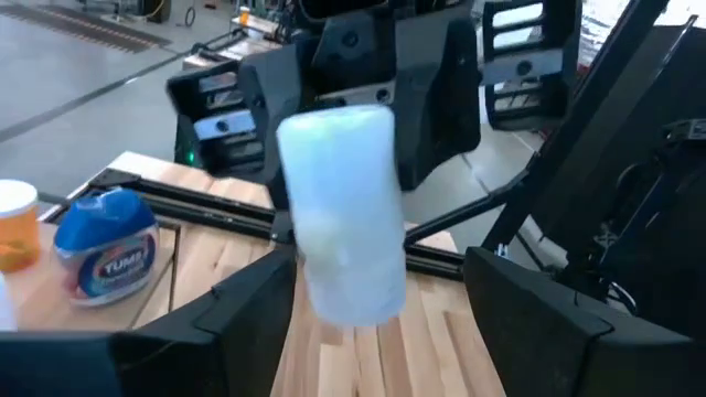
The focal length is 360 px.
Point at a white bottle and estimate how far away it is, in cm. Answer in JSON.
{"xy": [337, 141], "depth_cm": 9.7}
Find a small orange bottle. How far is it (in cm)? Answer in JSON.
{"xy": [20, 248], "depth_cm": 29.6}
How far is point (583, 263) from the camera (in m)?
0.76
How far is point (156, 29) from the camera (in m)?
4.69
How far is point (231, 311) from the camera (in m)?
0.07
